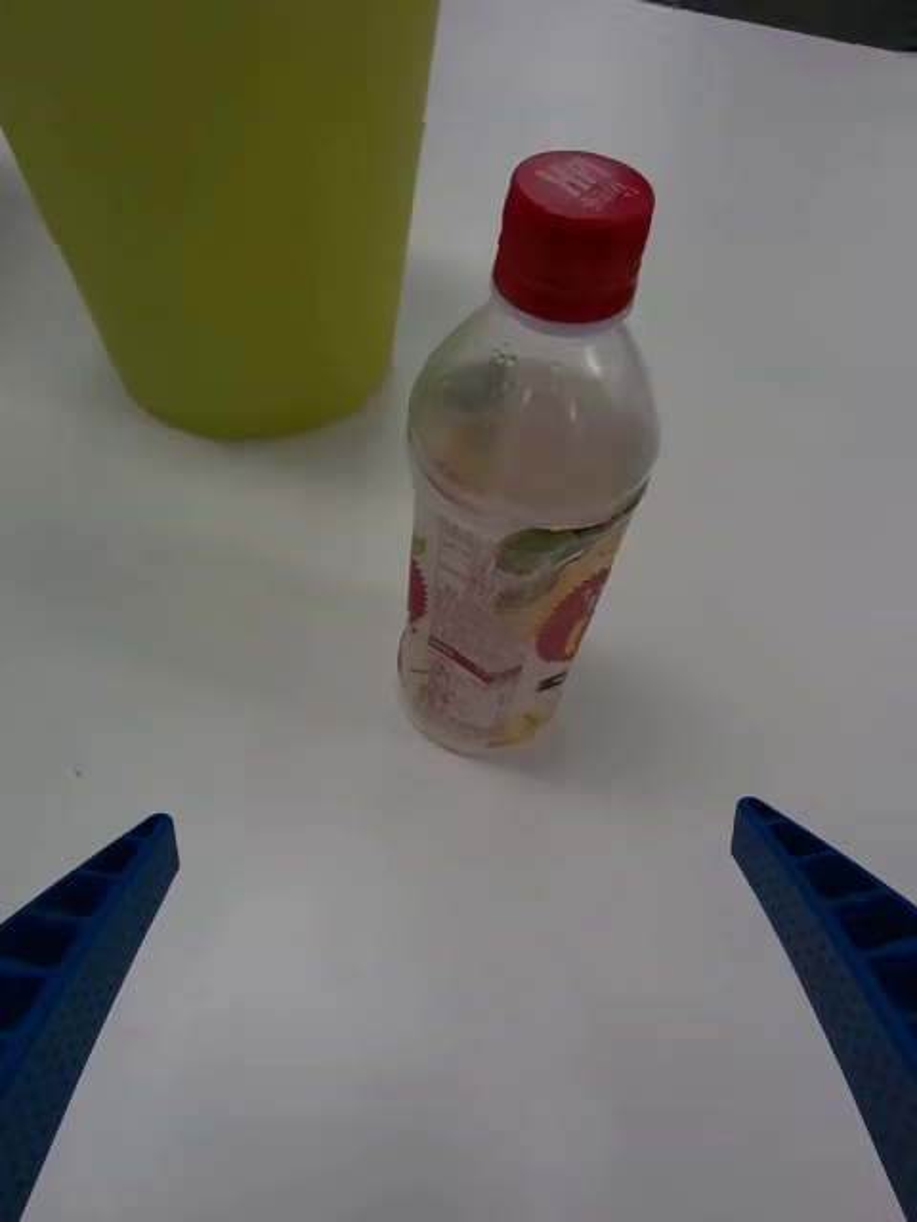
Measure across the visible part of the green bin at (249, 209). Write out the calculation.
Physical size ≈ 15.6 cm
Opposite edges: (42, 220), (409, 220)
Size in pixels = 409 − 42 = 367 px
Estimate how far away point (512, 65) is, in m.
0.629
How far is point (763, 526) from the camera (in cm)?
37.4
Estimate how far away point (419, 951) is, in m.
0.246
